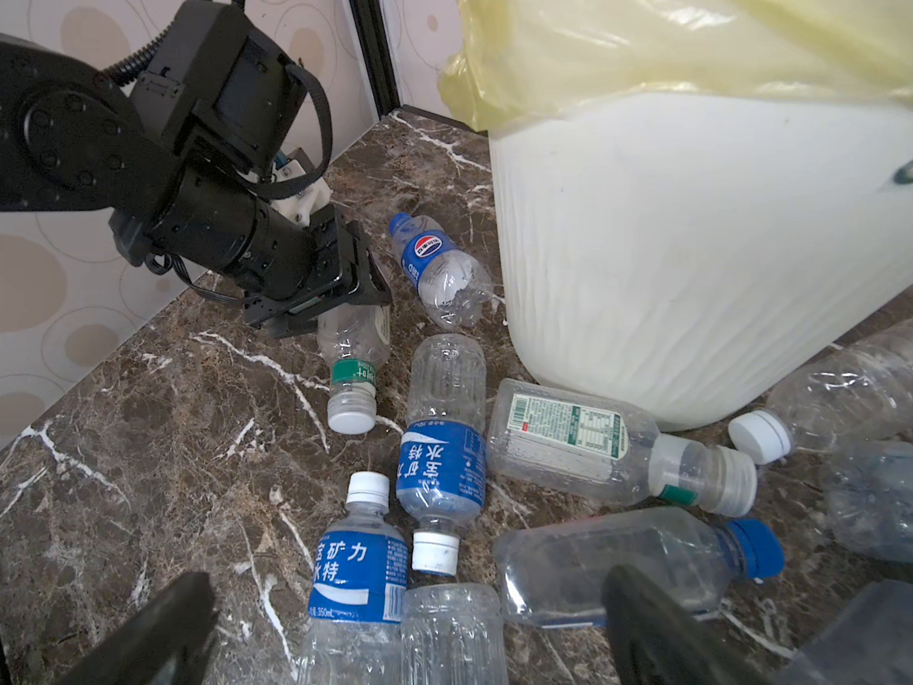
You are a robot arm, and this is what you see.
(1) To drag the blue cap at column 760, row 546 away from the centre of the photo, which way should it be pulled, left or right?
Solution: Right.
(2) After exchanging the two side halves of this picture, would the left half contain the blue cap at column 760, row 546?
Solution: Yes.
